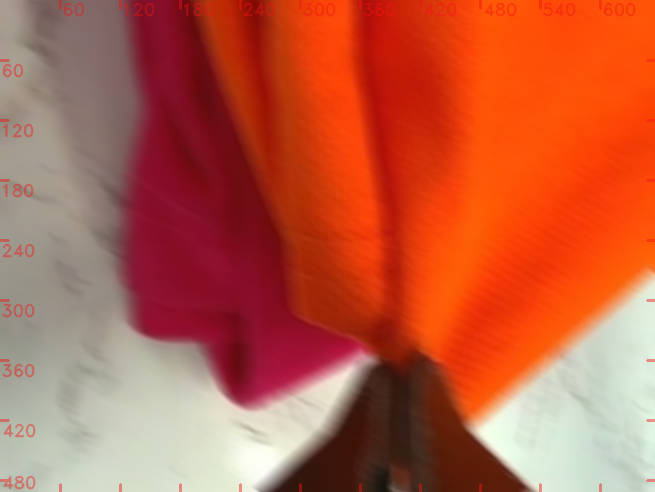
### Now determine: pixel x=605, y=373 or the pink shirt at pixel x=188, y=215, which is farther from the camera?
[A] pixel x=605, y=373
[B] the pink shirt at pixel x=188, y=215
[A] pixel x=605, y=373

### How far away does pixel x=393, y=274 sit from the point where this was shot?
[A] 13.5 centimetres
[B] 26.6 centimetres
[A] 13.5 centimetres

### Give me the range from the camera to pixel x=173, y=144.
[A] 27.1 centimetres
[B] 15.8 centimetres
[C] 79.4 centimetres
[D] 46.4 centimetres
[B] 15.8 centimetres

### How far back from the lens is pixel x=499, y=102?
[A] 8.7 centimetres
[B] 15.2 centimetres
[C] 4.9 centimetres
[B] 15.2 centimetres

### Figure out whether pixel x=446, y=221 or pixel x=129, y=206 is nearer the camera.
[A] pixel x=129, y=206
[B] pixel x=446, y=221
[B] pixel x=446, y=221

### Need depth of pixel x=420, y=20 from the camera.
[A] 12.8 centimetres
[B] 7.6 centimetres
[A] 12.8 centimetres

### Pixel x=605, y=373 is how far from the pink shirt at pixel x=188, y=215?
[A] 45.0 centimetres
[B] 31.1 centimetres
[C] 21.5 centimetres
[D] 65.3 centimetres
[C] 21.5 centimetres

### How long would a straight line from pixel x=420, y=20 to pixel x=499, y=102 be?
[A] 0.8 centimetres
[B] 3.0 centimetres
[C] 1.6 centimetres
[B] 3.0 centimetres

